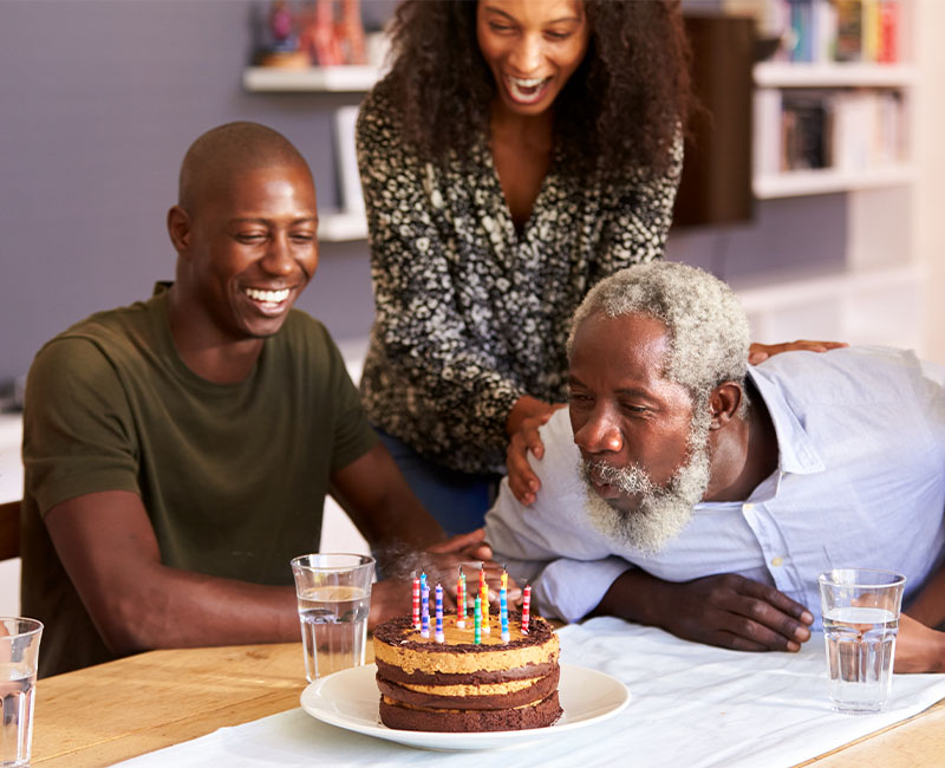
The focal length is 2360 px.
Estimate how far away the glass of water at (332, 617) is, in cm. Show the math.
Endpoints: (331, 553), (347, 669)
Physical size ≈ 10.5 cm
Size in pixels = √((347 - 331)² + (669 - 553)²) = 117 px
Distance from the camera = focal length × physical size / size in pixels = 2360 × 10.5 / 117 = 211.8 cm
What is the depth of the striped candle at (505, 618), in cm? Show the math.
Endpoints: (502, 587), (505, 642)
Physical size ≈ 4.6 cm
Size in pixels = √((505 - 502)² + (642 - 587)²) = 55 px
Distance from the camera = focal length × physical size / size in pixels = 2360 × 4.6 / 55 = 197.4 cm
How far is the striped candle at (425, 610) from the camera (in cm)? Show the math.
Endpoints: (426, 582), (425, 638)
Physical size ≈ 4.7 cm
Size in pixels = √((426 - 425)² + (638 - 582)²) = 56 px
Distance from the camera = focal length × physical size / size in pixels = 2360 × 4.7 / 56 = 198.1 cm
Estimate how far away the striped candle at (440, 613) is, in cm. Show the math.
Endpoints: (439, 584), (439, 643)
Physical size ≈ 4.9 cm
Size in pixels = 643 - 584 = 59 px
Distance from the camera = focal length × physical size / size in pixels = 2360 × 4.9 / 59 = 196.0 cm
